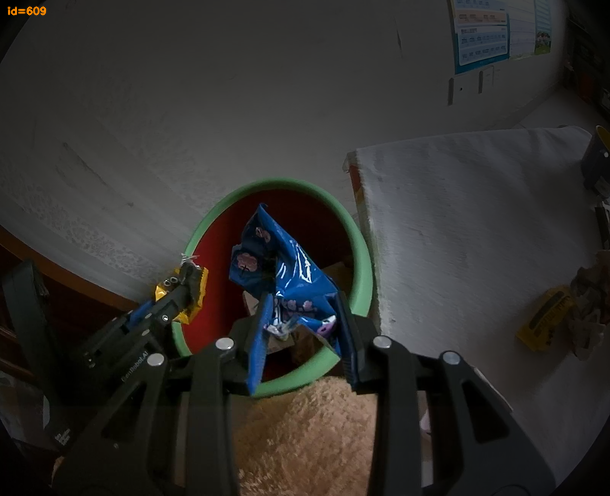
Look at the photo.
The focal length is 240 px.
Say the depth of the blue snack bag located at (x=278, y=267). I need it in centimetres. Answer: 13.1 cm
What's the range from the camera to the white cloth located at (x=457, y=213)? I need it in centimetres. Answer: 21.0 cm
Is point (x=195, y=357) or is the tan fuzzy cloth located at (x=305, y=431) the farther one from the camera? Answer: the tan fuzzy cloth located at (x=305, y=431)
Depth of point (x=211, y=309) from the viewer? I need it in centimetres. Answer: 31.1 cm
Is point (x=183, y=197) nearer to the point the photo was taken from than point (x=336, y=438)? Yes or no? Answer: no
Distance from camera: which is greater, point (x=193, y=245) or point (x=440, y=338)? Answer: point (x=193, y=245)
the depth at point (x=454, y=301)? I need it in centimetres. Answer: 17.6 cm
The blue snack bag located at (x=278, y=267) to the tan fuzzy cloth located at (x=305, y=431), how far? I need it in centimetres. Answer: 10.5 cm
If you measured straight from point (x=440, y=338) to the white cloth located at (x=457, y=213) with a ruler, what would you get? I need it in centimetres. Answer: 13.1 cm
